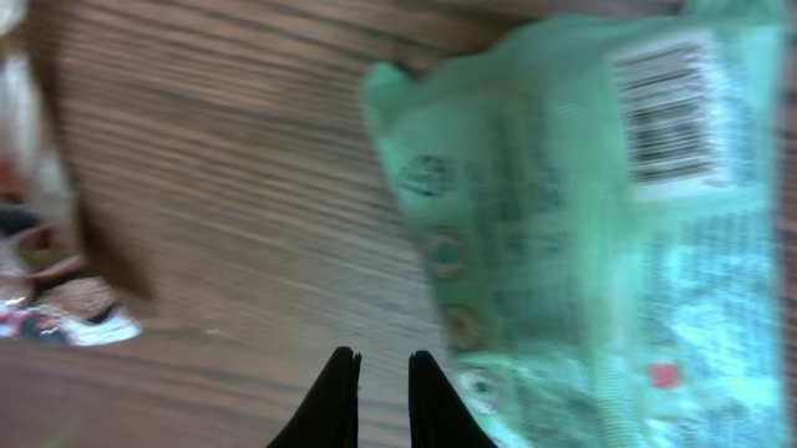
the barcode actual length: 3 cm.
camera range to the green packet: 8 cm.
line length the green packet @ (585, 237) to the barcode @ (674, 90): 3 cm.
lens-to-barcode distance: 7 cm.
